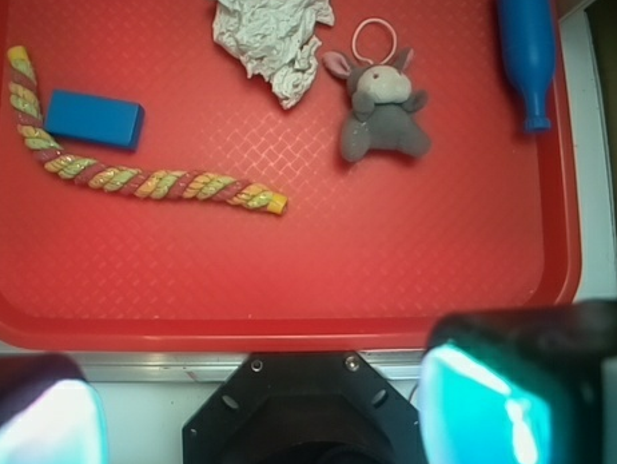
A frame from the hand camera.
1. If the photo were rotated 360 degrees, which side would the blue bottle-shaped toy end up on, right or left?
right
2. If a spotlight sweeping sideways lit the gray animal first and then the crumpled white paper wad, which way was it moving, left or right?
left
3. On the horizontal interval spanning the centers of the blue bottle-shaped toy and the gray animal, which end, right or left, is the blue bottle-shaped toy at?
right
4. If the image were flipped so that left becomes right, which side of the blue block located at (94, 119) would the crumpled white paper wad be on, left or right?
left
